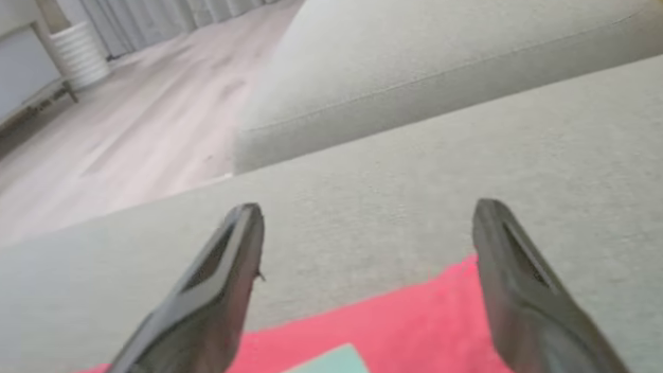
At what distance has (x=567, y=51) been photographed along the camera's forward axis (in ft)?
1.79

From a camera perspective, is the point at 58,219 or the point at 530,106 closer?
the point at 530,106

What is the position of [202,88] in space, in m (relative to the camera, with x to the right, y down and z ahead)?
(-0.564, -0.432, 2.314)

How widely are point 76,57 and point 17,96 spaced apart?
66.8 cm

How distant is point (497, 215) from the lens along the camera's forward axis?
99mm

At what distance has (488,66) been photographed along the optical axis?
0.57 metres

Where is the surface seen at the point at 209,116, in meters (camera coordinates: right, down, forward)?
(-0.452, -0.262, 1.950)

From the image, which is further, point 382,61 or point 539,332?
point 382,61

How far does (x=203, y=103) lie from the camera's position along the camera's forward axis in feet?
6.89

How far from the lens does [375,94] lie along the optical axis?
0.60 metres

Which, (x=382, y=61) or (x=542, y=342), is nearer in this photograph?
(x=542, y=342)

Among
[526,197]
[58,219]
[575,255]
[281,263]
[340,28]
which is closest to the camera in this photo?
[575,255]

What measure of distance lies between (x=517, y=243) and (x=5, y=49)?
3132 mm

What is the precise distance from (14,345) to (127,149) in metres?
1.72

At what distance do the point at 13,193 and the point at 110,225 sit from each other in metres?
1.85

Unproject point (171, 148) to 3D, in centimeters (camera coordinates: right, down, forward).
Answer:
(-53.9, -12.8, 178.1)

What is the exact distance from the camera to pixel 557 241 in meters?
0.22

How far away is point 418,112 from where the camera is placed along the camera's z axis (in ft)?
1.93

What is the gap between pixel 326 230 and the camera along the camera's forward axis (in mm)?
299

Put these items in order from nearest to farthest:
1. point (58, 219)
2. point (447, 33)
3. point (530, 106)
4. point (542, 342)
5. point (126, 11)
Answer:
1. point (542, 342)
2. point (530, 106)
3. point (447, 33)
4. point (58, 219)
5. point (126, 11)

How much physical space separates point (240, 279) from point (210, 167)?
144.8cm

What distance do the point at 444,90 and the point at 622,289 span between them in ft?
1.36

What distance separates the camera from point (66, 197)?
174.6 centimetres
